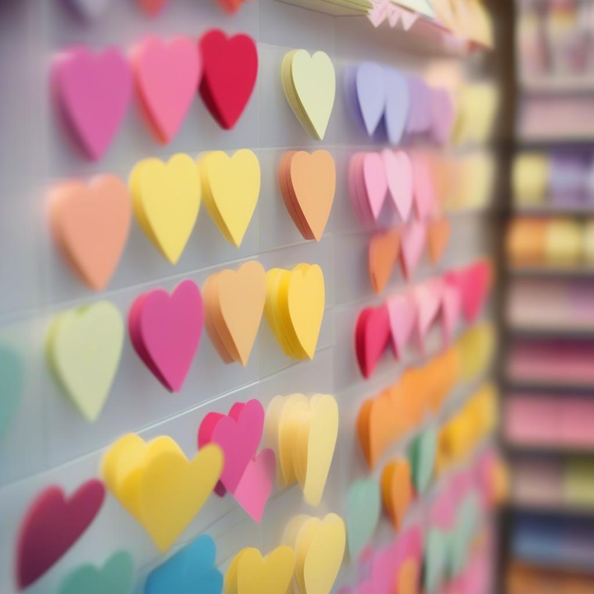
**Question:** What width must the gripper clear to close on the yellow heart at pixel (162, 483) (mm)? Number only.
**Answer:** 71

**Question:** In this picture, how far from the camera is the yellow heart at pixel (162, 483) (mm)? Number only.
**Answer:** 825

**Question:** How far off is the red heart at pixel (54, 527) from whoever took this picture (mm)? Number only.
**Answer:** 760

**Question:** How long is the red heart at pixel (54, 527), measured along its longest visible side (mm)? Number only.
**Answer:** 76

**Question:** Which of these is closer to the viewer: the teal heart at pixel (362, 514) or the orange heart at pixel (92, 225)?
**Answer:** orange heart

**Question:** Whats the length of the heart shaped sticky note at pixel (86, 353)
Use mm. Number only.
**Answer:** 68

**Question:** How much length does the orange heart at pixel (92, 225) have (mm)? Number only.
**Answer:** 67

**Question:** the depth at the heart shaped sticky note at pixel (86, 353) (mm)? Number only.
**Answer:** 773

